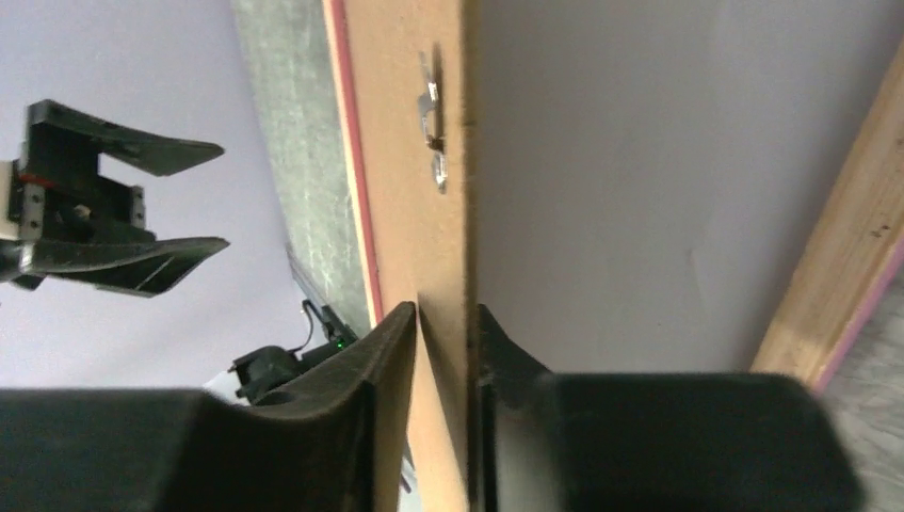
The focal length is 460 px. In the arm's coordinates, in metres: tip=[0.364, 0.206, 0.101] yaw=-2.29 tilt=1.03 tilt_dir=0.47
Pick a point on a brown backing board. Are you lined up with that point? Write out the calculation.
Brown backing board: at (842, 250)
Where the gripper would land, going straight down: (622, 241)
Offset right in the image ≈ 0.068 m
Offset up in the image ≈ 0.029 m
Image right, in the arm's axes = (cos(yaw), sin(yaw)) = (cos(-2.29), sin(-2.29)) = (-0.659, -0.752)
Image up, in the arm's axes = (-sin(yaw), cos(yaw)) = (0.752, -0.659)
Move = offset right × image right + offset up × image up = 0.068 × (-0.659, -0.752) + 0.029 × (0.752, -0.659) = (-0.023, -0.070) m
Goal = tip + move = (0.364, 0.206) + (-0.023, -0.070) = (0.341, 0.136) m
Distance to move = √((-0.023)² + (-0.070)²) = 0.074 m
Lined up (within 0.02 m)? 0.074 ≥ 0.02, so no
